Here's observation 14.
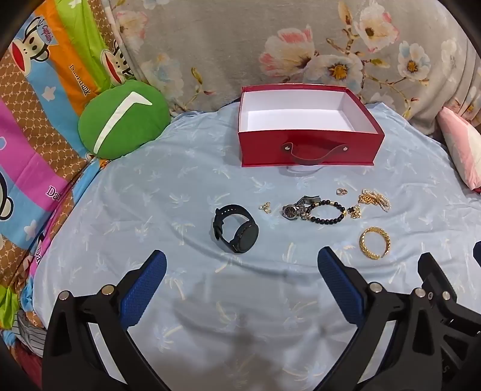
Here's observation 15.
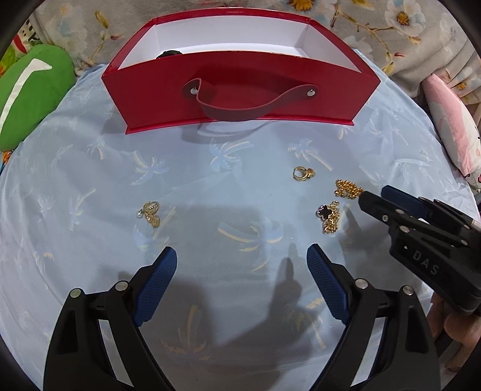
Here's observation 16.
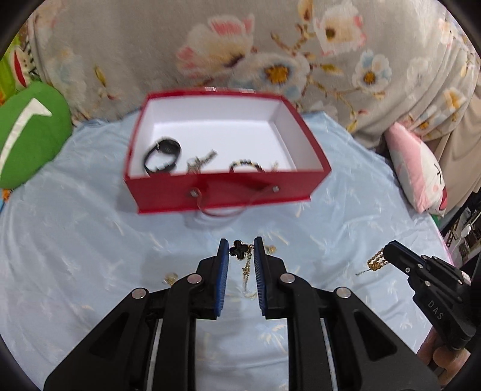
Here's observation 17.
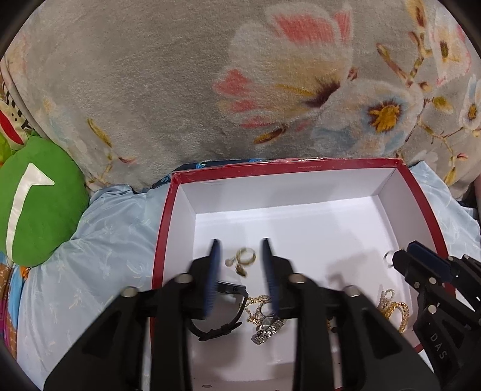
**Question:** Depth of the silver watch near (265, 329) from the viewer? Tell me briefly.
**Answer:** Maybe 16.9 cm.

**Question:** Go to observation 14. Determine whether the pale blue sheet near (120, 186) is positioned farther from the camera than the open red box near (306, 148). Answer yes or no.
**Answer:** yes

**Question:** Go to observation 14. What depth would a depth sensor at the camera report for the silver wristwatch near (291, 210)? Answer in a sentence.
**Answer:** The depth is 29.7 cm.

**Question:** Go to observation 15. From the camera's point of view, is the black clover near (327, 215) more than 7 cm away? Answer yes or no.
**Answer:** yes

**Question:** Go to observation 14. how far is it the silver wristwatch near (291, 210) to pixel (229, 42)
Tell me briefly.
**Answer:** About 51.6 cm, straight-line.

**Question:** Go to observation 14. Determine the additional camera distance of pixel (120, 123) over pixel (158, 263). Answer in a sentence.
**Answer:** Depth difference is 41.0 cm.

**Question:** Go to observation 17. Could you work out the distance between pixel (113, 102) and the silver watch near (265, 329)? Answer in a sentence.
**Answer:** They're about 36.3 cm apart.

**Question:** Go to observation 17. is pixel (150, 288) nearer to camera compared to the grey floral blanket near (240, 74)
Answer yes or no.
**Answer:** no

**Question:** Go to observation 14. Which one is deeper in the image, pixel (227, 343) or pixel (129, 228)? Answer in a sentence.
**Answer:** Pixel (129, 228) is the farther one.

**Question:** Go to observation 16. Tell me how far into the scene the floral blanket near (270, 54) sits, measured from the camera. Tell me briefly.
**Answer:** Approximately 35.6 cm.

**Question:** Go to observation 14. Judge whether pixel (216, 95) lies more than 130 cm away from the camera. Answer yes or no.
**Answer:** no

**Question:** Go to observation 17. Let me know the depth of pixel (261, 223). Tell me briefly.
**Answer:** 25.8 cm from the camera.

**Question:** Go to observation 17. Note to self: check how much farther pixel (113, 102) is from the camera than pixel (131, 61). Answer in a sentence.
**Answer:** My estimate is 4.5 cm.

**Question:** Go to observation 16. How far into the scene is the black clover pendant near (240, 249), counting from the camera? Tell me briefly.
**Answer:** 12.5 cm.

